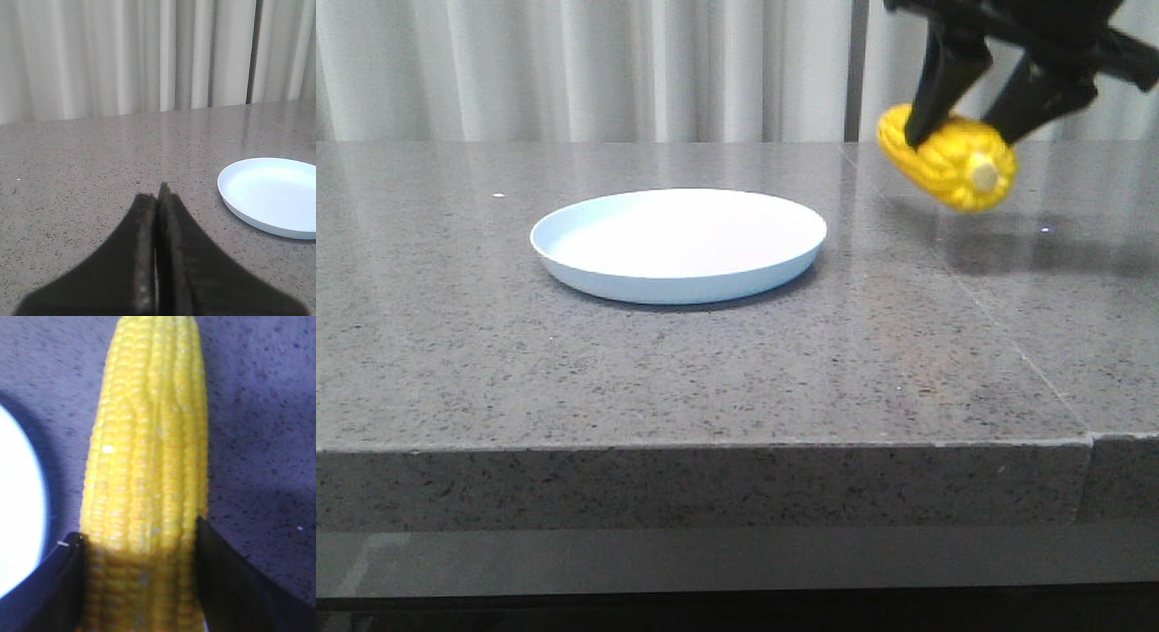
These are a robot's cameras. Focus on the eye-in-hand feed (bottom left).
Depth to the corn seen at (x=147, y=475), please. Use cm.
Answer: Approx. 10.6 cm.
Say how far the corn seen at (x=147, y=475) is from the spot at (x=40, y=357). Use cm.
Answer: Approx. 16.1 cm.
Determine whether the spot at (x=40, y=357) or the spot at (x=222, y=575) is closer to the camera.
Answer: The spot at (x=222, y=575).
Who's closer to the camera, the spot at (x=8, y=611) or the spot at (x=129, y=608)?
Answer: The spot at (x=8, y=611).
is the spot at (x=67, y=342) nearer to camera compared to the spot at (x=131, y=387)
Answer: No.
